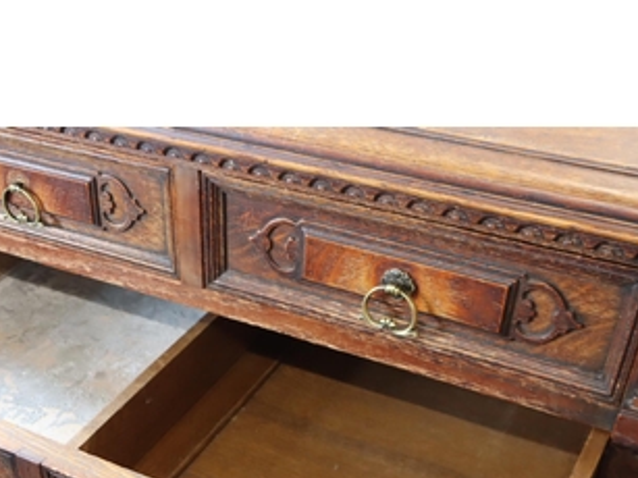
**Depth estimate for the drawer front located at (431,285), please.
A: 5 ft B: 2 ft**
A

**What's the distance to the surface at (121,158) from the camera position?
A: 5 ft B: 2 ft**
A

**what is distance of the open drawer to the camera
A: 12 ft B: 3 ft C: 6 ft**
C

